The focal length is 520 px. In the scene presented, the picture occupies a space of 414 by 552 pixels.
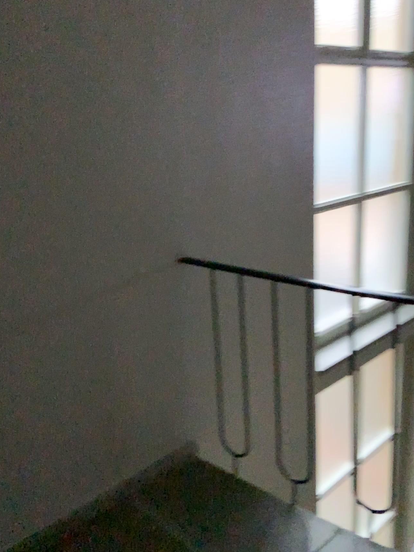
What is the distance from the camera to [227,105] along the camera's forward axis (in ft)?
6.99

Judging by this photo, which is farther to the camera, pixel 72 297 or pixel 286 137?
pixel 286 137

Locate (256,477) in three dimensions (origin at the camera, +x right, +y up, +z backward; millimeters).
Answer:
(240, -961, -2486)

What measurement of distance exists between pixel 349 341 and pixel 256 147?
5.12 feet

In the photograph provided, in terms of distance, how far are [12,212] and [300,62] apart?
1.54 m

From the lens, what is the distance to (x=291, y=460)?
7.27 feet

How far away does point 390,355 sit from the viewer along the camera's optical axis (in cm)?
427

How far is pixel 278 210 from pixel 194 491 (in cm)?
130

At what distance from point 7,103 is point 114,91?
1.25ft

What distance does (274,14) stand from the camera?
2210 mm

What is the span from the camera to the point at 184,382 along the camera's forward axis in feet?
7.34

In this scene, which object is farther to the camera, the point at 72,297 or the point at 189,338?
the point at 189,338

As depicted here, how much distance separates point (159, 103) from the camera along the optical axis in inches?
74.7

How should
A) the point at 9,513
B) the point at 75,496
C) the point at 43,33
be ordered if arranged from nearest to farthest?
the point at 43,33 < the point at 9,513 < the point at 75,496

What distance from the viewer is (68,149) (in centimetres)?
168

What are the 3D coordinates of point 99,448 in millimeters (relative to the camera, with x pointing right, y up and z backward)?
(-410, -655, -1983)

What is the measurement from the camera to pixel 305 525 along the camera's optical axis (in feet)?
6.18

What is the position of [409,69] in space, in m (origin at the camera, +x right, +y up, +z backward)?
(1.50, 1.53, -3.79)

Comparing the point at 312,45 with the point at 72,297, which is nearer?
the point at 72,297

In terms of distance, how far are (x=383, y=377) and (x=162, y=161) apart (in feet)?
10.1

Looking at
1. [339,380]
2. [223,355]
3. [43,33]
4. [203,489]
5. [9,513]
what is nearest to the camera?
[43,33]

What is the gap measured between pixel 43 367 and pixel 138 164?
790mm

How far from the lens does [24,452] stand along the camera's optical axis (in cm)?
177
